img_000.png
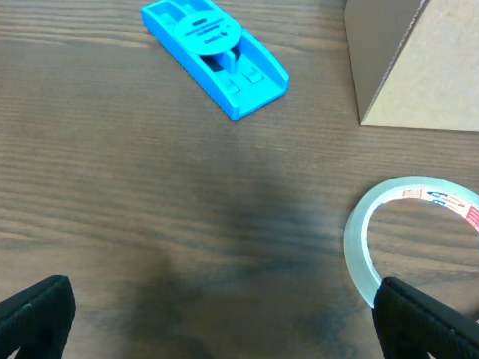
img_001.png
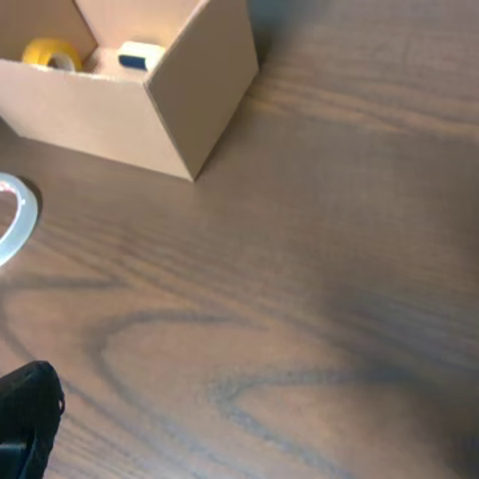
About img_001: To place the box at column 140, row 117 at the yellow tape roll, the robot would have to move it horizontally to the left in the image.
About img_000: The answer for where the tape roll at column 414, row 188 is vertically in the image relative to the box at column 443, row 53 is down.
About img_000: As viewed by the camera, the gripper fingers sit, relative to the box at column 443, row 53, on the left.
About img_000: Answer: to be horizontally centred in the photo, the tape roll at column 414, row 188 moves left.
